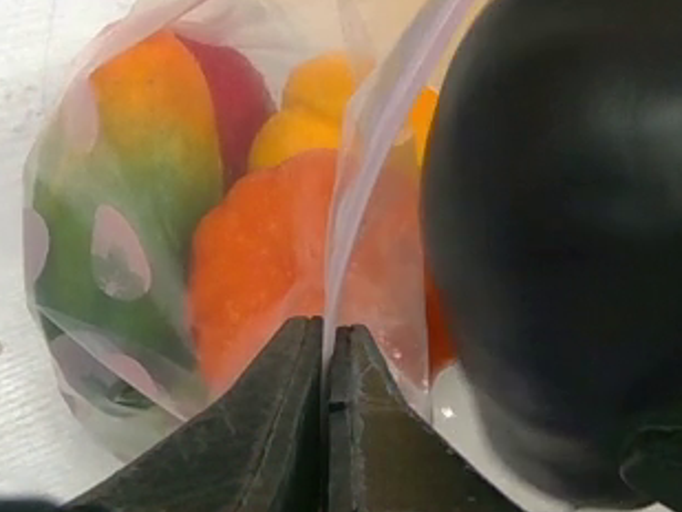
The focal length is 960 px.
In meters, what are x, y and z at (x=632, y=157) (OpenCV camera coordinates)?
(0.043, -0.015, 0.139)

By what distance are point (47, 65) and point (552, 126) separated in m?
0.316

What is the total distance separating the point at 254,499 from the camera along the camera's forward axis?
8.1 cm

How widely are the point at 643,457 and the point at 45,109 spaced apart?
0.320 m

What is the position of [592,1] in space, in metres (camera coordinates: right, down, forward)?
(0.039, -0.040, 0.146)

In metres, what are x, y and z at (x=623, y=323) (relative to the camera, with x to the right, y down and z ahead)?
(0.045, 0.011, 0.150)

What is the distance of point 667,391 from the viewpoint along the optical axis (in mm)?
157

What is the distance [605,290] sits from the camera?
148mm

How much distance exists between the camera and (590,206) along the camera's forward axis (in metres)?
0.142

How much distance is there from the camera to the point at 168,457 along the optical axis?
91 millimetres

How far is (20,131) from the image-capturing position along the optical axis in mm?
399

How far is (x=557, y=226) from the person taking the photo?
145 millimetres

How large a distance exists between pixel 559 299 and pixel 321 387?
4.7 centimetres

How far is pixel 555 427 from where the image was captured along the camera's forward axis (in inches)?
6.45

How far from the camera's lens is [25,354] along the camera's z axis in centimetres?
37.8
